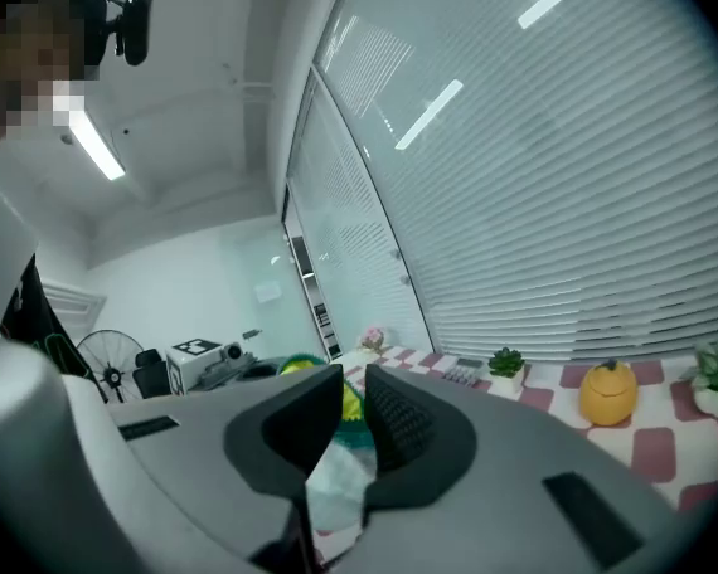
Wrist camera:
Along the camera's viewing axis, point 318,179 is 107.4 centimetres out.
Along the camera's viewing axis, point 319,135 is 90.3 centimetres out.
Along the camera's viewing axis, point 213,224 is 208.4 centimetres out.
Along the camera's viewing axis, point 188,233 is 192.2 centimetres out.
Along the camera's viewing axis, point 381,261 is 77.7 centimetres out.
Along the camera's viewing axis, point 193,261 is 190.9 centimetres out.
